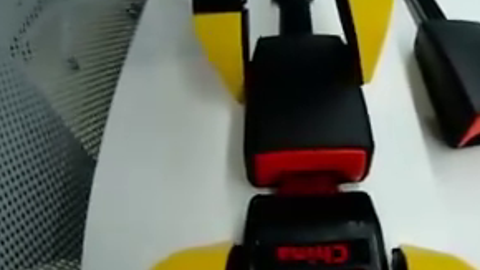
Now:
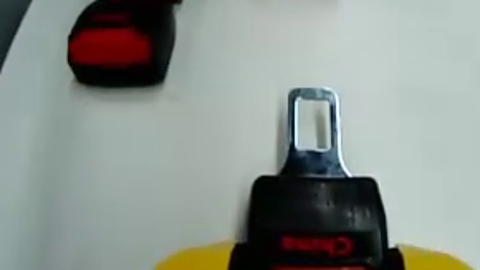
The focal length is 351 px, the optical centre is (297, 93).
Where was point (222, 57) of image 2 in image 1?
hidden
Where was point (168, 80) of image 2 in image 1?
out of view
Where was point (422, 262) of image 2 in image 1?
on the gripper
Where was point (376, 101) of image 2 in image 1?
out of view
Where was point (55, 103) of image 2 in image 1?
out of view
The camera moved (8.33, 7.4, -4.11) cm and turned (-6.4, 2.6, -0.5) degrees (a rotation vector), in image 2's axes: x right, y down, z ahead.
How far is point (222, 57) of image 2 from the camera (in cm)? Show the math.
Same point in image 1: hidden, so can't triangulate
Estimated depth ≈ 17.6 cm
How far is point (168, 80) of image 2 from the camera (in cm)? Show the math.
Same point in image 1: out of view, so can't triangulate
Estimated depth ≈ 16.6 cm
